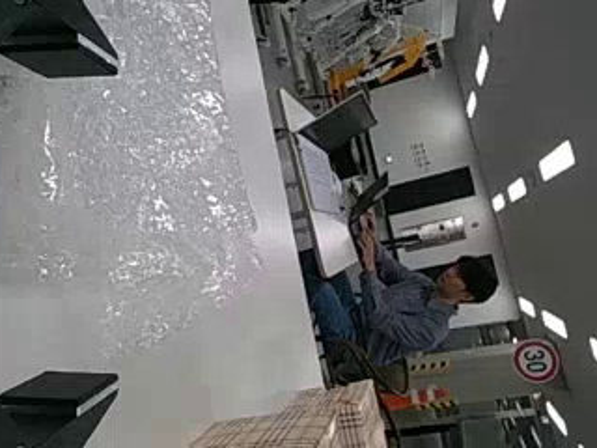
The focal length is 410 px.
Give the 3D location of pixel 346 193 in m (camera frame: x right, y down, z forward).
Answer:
(0.209, -0.134, 1.764)

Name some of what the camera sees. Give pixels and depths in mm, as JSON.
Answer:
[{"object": "bubble wrap", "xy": [155, 187], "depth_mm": 289}]

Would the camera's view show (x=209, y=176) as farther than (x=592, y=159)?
No

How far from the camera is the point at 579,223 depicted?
422.7cm

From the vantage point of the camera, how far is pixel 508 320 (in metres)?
7.280

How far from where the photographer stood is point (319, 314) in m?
1.768

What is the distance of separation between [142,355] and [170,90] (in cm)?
20.2

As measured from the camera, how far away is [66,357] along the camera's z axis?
0.227 metres

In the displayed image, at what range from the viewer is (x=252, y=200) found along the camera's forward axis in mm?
529

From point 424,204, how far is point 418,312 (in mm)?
6072

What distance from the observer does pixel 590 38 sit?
3.276 m

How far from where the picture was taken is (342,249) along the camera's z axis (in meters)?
1.466

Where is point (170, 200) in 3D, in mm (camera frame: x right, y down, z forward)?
(-94, -17, 301)

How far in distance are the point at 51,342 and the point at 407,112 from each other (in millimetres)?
7954

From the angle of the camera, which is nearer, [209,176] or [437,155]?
[209,176]

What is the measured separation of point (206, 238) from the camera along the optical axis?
0.339m

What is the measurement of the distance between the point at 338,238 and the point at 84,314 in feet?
4.035

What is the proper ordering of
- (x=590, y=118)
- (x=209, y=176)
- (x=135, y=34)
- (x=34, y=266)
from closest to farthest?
(x=34, y=266) < (x=135, y=34) < (x=209, y=176) < (x=590, y=118)
